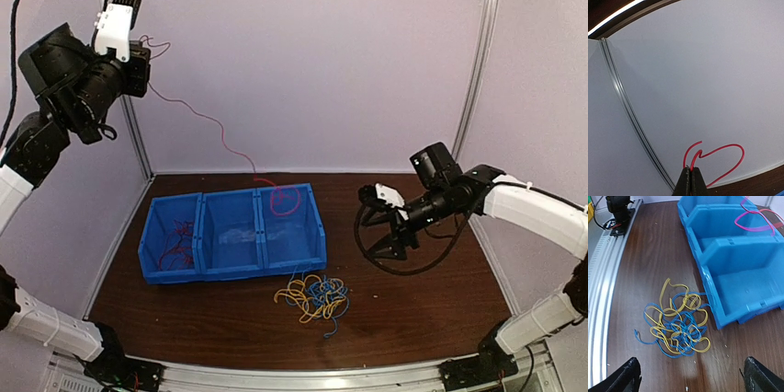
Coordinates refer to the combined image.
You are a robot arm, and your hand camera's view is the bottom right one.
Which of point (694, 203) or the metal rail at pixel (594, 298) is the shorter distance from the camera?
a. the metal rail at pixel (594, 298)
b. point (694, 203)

a

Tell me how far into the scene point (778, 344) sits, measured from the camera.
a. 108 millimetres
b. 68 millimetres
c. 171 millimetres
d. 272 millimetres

d

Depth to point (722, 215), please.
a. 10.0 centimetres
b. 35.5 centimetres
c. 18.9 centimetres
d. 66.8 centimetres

b

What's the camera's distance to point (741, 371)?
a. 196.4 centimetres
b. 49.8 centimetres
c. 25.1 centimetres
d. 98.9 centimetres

c

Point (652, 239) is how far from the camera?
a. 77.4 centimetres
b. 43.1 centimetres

b

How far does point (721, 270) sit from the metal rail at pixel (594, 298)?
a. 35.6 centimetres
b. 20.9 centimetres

a

